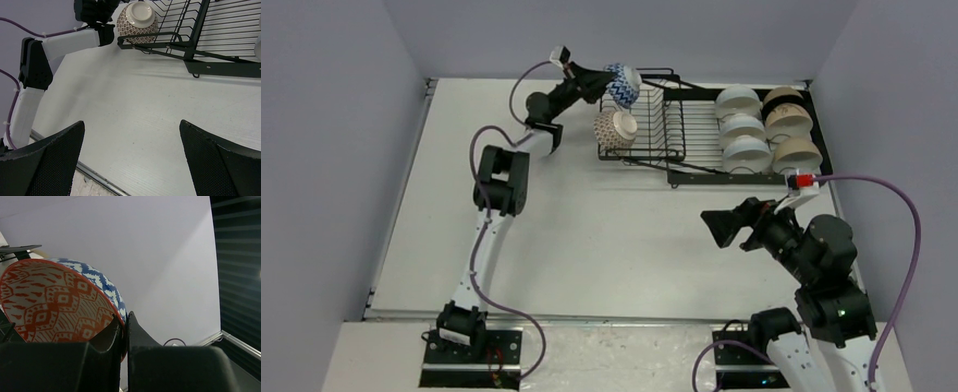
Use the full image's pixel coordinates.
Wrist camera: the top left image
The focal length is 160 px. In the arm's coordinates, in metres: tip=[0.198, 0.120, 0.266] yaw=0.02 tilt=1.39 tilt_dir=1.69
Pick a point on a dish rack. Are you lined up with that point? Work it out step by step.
Dish rack: at (204, 45)
Going straight down, the gripper lands at: (192, 157)
Gap right in the image ≈ 0.082 m
Gap up in the image ≈ 0.294 m
Image right, in the arm's axes = (cos(yaw), sin(yaw)) = (cos(0.02), sin(0.02)) = (1.000, 0.020)
Image up, in the arm's axes = (-sin(yaw), cos(yaw)) = (-0.020, 1.000)
Move = gap right · image right + gap up · image up = 0.082 · (1.000, 0.020) + 0.294 · (-0.020, 1.000) = (0.076, 0.296) m
Goal = tip + move = (0.198, 0.120) + (0.076, 0.296) = (0.274, 0.416) m
Distance to move = √(0.076² + 0.296²) = 0.306 m
Lined up (within 0.02 m)? 0.306 ≥ 0.02, so no
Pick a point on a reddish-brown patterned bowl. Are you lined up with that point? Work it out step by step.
Reddish-brown patterned bowl: at (136, 18)
Going straight down, the gripper lands at: (192, 157)
Gap right in the image ≈ -0.043 m
Gap up in the image ≈ 0.297 m
Image right, in the arm's axes = (cos(yaw), sin(yaw)) = (cos(0.02), sin(0.02)) = (1.000, 0.020)
Image up, in the arm's axes = (-sin(yaw), cos(yaw)) = (-0.020, 1.000)
Move = gap right · image right + gap up · image up = -0.043 · (1.000, 0.020) + 0.297 · (-0.020, 1.000) = (-0.049, 0.296) m
Goal = tip + move = (0.198, 0.120) + (-0.049, 0.296) = (0.149, 0.416) m
Distance to move = √((-0.049)² + 0.296²) = 0.300 m
Lined up (within 0.02 m)? 0.300 ≥ 0.02, so no
